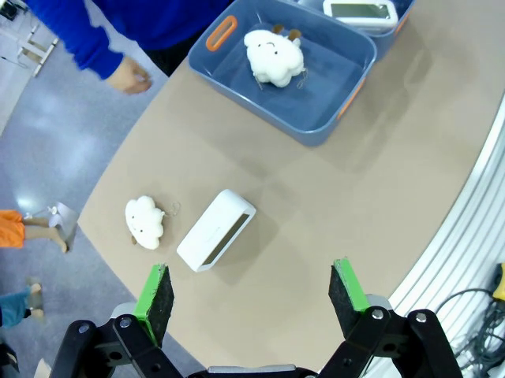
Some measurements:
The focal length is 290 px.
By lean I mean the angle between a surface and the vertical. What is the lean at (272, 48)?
About 84 degrees.
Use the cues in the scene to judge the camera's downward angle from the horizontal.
About 73 degrees.
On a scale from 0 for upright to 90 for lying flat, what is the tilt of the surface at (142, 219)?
About 77 degrees.
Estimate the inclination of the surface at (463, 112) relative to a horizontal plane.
About 0 degrees.
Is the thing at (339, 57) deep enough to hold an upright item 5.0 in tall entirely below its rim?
No.
